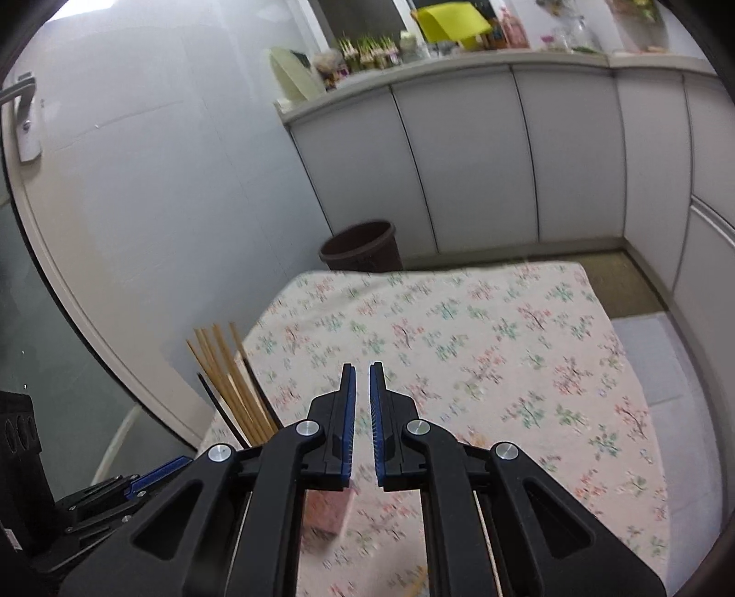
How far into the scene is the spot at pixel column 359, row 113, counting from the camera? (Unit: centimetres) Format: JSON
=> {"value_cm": 78.1}
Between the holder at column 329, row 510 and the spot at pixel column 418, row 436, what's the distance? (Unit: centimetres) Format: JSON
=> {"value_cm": 22.2}
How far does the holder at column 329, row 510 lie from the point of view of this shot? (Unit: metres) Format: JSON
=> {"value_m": 0.220}
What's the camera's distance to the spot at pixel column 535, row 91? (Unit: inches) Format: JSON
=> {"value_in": 22.0}
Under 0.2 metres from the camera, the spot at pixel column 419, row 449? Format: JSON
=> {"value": true}
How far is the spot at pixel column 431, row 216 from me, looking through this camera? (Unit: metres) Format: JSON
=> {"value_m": 0.960}
